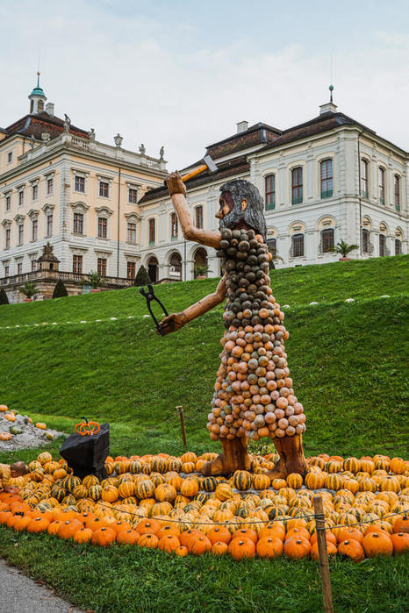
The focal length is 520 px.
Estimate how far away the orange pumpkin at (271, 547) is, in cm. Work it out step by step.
Endpoints: (256, 547), (283, 547)
Actual size ≈ 17.3 cm
Size in the image = 283 − 256 = 27 px
Depth = focal length × actual size / size in the image = 520 × 17.3 / 27 = 333.2 cm
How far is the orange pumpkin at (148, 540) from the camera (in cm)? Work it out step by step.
Endpoints: (137, 542), (158, 542)
Actual size ≈ 14.1 cm
Size in the image = 158 − 137 = 21 px
Depth = focal length × actual size / size in the image = 520 × 14.1 / 21 = 349.1 cm
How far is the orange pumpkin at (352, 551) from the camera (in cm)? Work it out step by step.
Endpoints: (337, 550), (363, 550)
Actual size ≈ 16.4 cm
Size in the image = 363 − 337 = 26 px
Depth = focal length × actual size / size in the image = 520 × 16.4 / 26 = 328.0 cm
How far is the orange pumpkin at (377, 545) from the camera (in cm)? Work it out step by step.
Endpoints: (362, 543), (392, 543)
Actual size ≈ 19.1 cm
Size in the image = 392 − 362 = 30 px
Depth = focal length × actual size / size in the image = 520 × 19.1 / 30 = 331.1 cm
